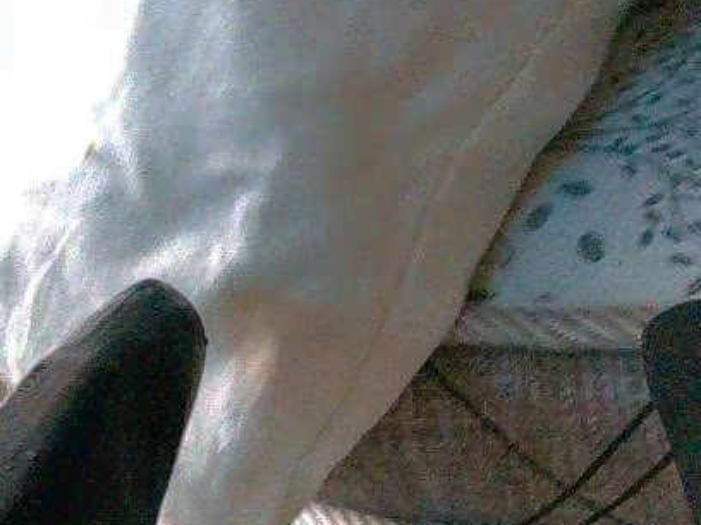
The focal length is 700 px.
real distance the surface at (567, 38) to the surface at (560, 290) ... 5.8 cm
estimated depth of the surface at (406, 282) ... 14.9 cm
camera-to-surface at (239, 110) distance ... 13.3 cm
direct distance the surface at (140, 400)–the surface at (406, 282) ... 7.9 cm
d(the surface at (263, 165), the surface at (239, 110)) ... 1.1 cm
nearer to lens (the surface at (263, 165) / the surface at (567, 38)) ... the surface at (263, 165)
